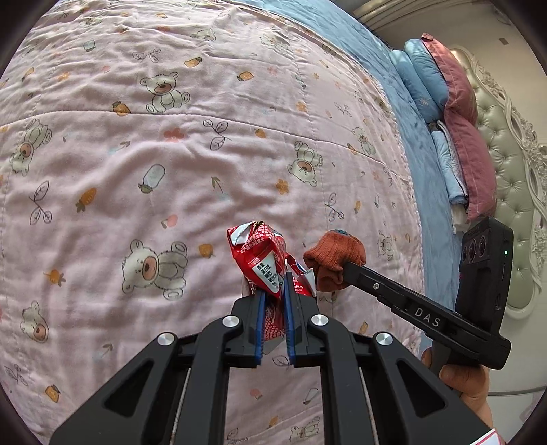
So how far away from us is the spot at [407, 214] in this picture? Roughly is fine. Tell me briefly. Roughly 376 mm.
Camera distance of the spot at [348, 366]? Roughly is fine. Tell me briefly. The camera is 53 mm from the spot at [348, 366].
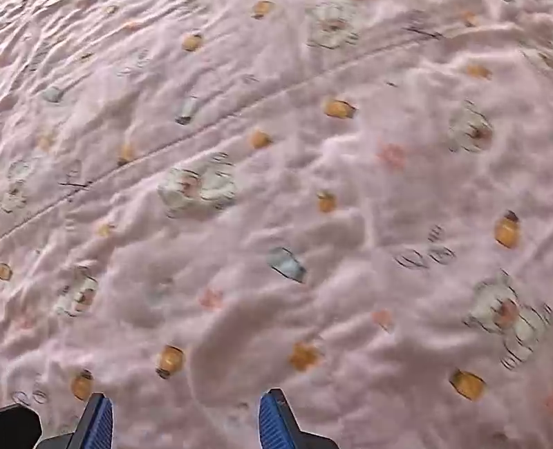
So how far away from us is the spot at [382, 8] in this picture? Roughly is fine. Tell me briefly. Roughly 325 mm.
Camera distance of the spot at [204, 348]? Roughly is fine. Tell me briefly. The camera is 267 mm from the spot at [204, 348].
